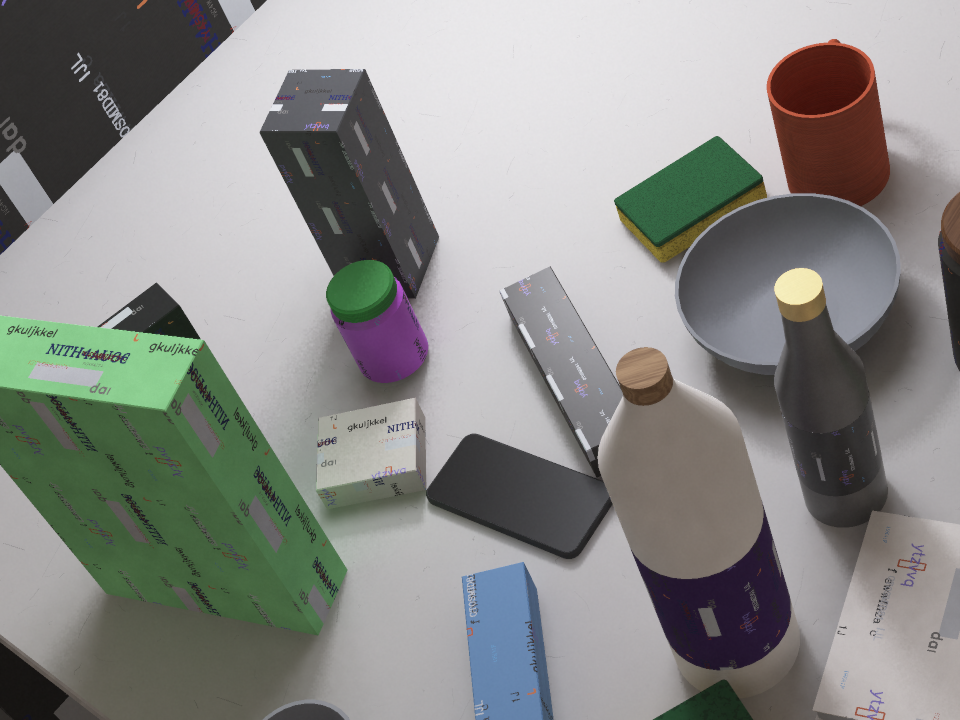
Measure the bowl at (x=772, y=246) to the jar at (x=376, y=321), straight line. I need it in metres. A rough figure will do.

0.3 m

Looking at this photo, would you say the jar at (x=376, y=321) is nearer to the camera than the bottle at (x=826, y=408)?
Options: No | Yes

No

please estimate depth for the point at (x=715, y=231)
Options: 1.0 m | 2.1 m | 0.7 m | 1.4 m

1.4 m

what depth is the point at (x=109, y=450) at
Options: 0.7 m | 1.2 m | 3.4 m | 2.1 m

1.2 m

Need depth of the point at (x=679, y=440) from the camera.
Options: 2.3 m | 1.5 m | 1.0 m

1.0 m

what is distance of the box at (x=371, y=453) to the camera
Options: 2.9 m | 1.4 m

1.4 m

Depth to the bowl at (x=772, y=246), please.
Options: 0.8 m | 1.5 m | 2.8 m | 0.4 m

1.5 m

